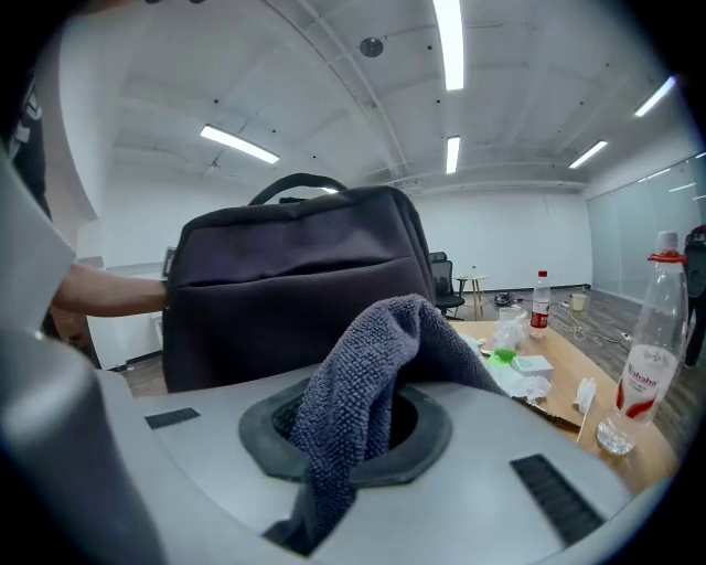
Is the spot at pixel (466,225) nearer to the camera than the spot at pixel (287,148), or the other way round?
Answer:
The spot at pixel (287,148) is closer.
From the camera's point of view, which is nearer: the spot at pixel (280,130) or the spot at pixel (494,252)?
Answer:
The spot at pixel (280,130), by the look of it.
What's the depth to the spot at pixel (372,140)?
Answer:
The depth is 2.73 m.
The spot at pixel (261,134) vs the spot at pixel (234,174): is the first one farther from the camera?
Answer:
No.
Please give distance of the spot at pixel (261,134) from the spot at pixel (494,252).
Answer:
Best guess: 5.62 m.
